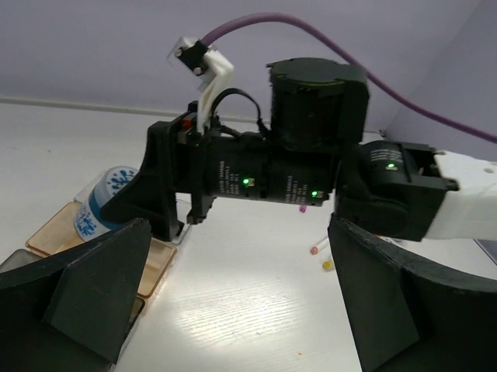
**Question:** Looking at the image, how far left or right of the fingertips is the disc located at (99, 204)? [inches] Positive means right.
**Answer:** -5.4

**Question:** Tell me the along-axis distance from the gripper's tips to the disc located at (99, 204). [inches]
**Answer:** 3.5

